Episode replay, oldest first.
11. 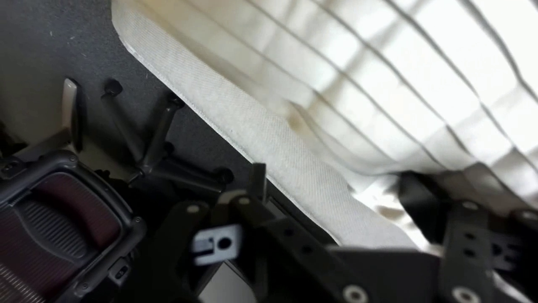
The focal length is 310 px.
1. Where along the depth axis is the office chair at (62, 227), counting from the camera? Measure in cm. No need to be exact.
Approximately 94 cm
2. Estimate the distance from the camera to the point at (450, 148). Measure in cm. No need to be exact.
Approximately 14 cm
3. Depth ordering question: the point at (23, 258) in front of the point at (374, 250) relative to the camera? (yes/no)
No
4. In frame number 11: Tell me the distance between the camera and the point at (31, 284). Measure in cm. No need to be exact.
Approximately 87 cm
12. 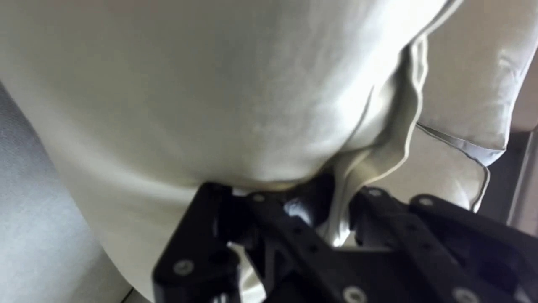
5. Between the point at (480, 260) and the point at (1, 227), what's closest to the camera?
The point at (480, 260)
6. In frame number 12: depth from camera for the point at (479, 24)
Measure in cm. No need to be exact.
Approximately 73 cm
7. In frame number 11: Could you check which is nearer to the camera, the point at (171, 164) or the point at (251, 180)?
The point at (251, 180)
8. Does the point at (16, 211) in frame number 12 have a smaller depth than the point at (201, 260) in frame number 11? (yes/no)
No
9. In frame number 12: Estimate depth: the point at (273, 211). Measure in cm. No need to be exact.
Approximately 11 cm
